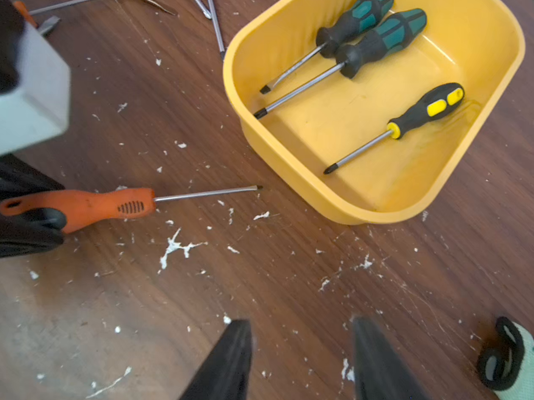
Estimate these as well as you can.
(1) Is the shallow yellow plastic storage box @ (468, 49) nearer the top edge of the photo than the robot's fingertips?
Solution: Yes.
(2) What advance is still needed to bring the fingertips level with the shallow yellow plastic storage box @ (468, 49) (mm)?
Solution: 246mm.
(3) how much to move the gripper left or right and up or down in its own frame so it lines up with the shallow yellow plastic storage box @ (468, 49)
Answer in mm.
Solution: Right by 169mm, up by 65mm.
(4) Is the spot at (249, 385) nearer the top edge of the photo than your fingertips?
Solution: No.
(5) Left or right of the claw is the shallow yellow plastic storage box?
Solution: Right.
